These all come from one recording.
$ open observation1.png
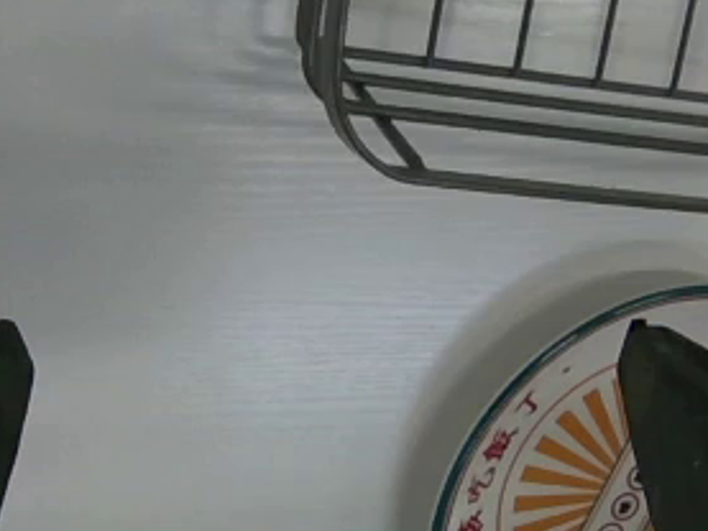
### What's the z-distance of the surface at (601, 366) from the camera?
Approximately 386 mm.

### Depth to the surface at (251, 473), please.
Its depth is about 361 mm.

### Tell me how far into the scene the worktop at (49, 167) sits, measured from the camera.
The depth is 310 mm.

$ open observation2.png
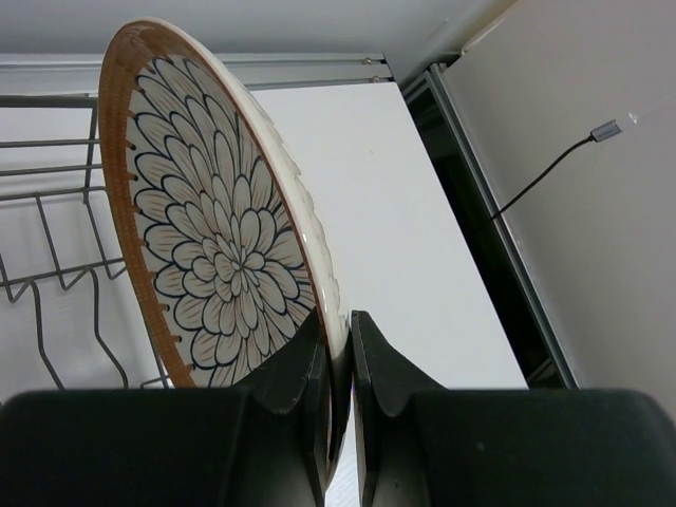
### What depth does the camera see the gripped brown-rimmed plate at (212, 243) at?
About 210 mm.

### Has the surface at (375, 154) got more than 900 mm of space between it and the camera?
No.

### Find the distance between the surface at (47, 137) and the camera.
337 mm.

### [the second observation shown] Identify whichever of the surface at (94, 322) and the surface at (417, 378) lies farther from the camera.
It would be the surface at (94, 322).

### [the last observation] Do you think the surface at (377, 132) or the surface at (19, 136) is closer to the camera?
the surface at (19, 136)

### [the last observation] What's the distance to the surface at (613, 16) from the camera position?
Roughly 554 mm from the viewpoint.

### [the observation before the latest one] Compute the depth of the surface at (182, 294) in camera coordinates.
About 334 mm.

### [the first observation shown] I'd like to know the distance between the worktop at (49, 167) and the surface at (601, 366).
Best guess: 215 mm.

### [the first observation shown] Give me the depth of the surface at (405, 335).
361 mm, roughly.

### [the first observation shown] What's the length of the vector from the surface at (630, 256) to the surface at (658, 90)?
That's roughly 63 mm.

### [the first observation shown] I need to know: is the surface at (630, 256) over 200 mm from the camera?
Yes.

